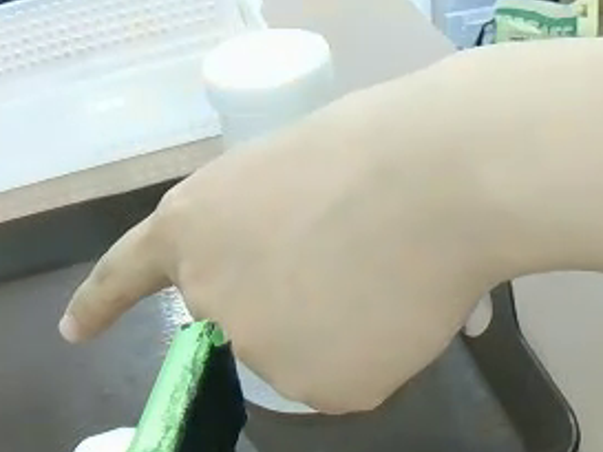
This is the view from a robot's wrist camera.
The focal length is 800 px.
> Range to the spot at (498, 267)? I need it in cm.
Around 19 cm.
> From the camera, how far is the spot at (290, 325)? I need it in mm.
Around 202 mm.
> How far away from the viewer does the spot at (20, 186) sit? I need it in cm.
Around 58 cm.
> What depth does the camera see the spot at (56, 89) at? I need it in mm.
Around 539 mm.
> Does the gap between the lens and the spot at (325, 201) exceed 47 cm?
No.
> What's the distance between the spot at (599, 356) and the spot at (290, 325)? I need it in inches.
Around 10 in.
